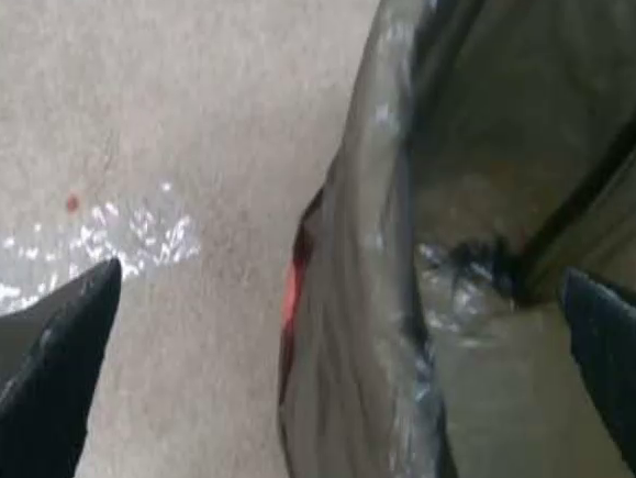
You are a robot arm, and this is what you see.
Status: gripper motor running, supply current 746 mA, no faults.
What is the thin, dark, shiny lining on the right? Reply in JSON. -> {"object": "trash bag"}
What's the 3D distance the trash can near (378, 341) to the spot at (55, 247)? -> 27.3 centimetres.
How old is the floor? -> Can't tell from a photo.
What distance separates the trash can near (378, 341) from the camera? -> 10.8 centimetres.
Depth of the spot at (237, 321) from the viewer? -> 33.2 centimetres.
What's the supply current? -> The supply current is 746 mA.
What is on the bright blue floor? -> The floor is greyish beige, not blue.
